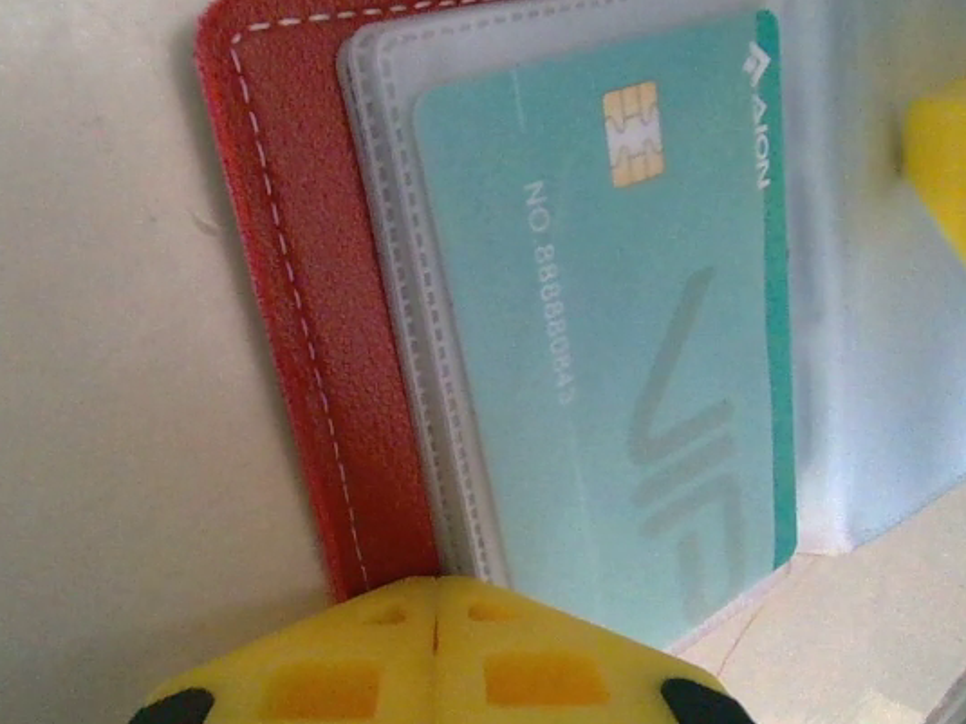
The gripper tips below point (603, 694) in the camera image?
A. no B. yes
A
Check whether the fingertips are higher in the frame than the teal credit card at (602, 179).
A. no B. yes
A
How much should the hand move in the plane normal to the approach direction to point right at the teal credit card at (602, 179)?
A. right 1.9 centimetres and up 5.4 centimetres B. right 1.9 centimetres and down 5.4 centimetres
A
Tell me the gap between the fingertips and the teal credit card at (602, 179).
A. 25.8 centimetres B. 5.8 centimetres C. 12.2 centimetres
B
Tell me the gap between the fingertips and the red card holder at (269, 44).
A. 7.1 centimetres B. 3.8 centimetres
A
